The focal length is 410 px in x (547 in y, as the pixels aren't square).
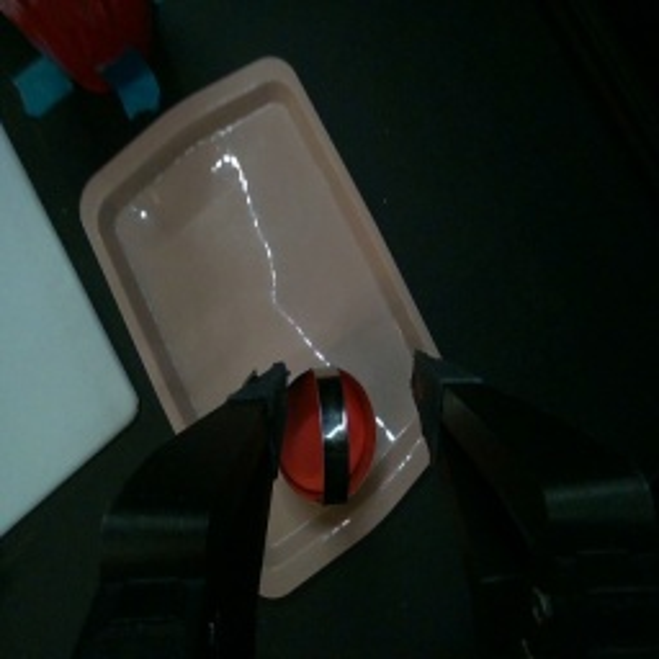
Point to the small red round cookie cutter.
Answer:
[328, 431]

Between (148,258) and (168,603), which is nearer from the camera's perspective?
(168,603)

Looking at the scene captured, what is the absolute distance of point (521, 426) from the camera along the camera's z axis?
9.0 cm

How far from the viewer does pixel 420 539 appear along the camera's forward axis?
23.9 centimetres

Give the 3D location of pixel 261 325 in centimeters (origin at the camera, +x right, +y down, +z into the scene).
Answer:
(-4.3, -0.1, 24.5)

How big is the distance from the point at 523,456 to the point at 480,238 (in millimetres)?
207

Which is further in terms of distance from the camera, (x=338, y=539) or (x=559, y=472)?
(x=338, y=539)

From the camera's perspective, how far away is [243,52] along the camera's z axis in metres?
0.268

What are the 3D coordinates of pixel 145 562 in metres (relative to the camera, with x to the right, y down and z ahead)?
(-0.032, 0.031, 0.070)

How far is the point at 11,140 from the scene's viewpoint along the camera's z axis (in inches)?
9.69

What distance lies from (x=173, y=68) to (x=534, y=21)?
0.257 m

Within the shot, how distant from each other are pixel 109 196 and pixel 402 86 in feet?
0.643

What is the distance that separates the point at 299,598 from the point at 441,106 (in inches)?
9.93

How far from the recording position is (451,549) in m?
0.240

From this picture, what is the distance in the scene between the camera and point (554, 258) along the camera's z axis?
0.887 feet

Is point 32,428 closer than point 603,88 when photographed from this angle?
Yes

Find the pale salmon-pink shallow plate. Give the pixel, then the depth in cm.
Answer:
(245,245), 25.0 cm

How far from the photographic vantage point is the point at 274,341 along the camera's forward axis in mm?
245

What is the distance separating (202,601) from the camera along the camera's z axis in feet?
0.225
